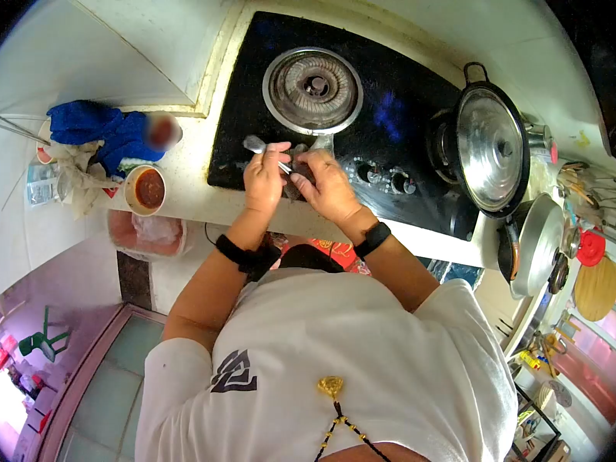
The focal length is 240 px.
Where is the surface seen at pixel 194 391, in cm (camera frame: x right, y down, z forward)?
(-11.1, 15.5, 17.3)

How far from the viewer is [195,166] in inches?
17.30

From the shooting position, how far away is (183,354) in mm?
223

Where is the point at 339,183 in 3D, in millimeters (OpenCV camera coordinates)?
(50, -76, 374)

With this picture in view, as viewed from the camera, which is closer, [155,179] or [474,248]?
[155,179]

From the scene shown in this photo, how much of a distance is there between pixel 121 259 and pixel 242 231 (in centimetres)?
143.7

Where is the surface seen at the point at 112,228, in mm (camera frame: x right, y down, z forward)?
(-535, -18, 486)

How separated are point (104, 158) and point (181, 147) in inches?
7.15

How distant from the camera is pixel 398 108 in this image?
47.8 centimetres

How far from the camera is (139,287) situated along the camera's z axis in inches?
46.36

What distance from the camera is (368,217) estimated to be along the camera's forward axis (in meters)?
0.381

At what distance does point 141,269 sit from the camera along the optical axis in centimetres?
119.7

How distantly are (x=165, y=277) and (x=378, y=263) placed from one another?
136.6 centimetres

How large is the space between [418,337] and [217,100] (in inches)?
20.42

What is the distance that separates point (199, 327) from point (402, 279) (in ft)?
1.026

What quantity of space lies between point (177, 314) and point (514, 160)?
0.786 meters

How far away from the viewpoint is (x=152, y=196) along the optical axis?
1.383 ft

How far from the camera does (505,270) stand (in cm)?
62.9

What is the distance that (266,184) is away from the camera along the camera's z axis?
34.3 cm
